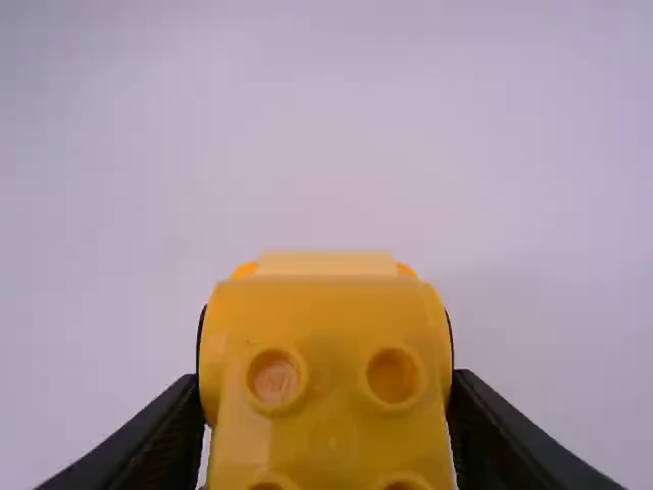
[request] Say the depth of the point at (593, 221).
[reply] Around 21.3 centimetres.
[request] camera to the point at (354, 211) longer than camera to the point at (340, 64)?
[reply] No.
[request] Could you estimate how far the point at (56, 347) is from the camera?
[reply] Around 17.4 centimetres.
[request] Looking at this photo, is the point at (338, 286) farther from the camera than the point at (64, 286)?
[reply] No.
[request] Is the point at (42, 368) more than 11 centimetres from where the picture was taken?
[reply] Yes.
